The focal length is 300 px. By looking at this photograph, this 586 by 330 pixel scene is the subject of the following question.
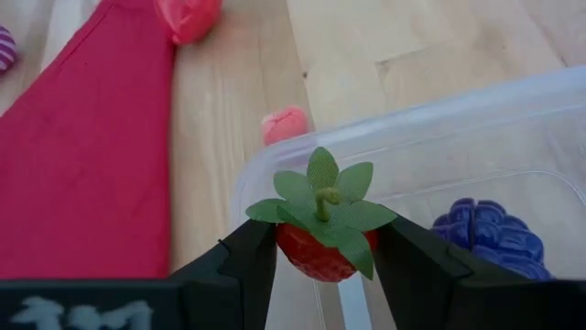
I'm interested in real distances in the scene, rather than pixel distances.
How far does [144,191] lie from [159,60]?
106mm

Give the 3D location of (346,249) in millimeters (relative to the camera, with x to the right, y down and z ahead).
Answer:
(14, 22, 80)

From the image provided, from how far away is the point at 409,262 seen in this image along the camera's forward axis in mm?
74

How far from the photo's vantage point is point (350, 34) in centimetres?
20.3

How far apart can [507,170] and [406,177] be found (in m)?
0.05

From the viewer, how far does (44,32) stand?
0.29 metres

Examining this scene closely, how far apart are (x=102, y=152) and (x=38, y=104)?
9.6 cm

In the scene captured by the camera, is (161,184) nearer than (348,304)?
No

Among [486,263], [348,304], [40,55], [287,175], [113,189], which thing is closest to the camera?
[486,263]

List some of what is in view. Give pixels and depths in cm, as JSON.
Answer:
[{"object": "strawberry", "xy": [320, 240], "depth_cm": 8.0}, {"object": "green leafy cap", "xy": [322, 206], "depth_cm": 8.3}]

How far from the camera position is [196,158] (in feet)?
0.64

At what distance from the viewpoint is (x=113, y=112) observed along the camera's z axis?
22.2 cm

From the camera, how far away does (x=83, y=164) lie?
21.1 centimetres

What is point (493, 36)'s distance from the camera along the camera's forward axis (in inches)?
6.98

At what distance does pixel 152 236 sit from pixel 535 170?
0.21 meters

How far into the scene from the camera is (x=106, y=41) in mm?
255

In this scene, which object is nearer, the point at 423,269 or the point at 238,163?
the point at 423,269

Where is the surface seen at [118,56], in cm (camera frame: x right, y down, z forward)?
(-14.6, -9.2, 24.4)
